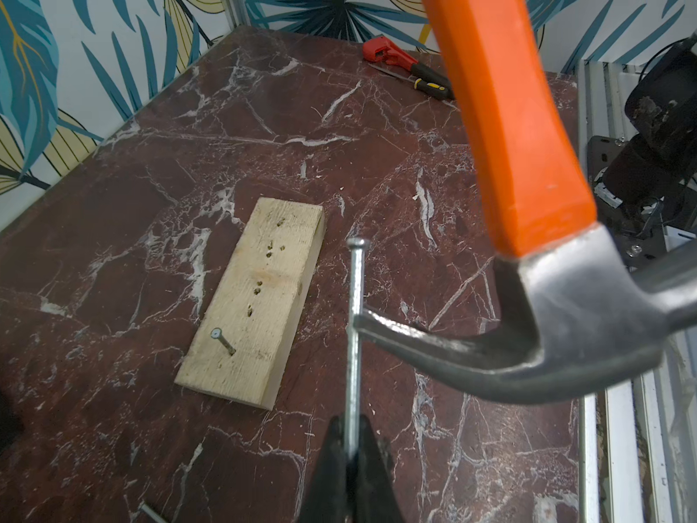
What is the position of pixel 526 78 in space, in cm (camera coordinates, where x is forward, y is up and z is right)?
(6.7, 3.9, 4.0)

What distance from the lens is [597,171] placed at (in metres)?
0.386

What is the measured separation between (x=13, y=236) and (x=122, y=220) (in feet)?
0.466

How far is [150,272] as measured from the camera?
352 millimetres

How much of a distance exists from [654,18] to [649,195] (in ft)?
1.178

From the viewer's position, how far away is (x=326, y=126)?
1.557 feet

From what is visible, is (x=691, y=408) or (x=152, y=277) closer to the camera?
(x=691, y=408)

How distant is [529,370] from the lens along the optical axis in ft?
0.245

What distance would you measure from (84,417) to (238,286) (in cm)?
17.9

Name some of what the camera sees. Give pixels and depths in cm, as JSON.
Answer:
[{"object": "desk", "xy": [112, 226], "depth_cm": 38.9}, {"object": "board", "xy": [257, 290], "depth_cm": 29.1}, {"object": "hammer", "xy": [519, 136], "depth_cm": 6.9}]

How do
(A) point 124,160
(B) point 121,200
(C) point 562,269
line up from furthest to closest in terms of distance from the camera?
1. (A) point 124,160
2. (B) point 121,200
3. (C) point 562,269

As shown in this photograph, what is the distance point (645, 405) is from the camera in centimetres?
25.9

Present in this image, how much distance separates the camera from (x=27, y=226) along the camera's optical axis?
39.6 cm

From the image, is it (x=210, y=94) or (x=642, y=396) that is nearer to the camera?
(x=642, y=396)

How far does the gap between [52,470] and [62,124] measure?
46.1cm

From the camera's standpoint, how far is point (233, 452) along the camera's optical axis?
257 mm

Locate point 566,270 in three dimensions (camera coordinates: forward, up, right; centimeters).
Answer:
(7.4, -0.2, 5.5)

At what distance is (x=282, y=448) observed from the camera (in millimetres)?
257
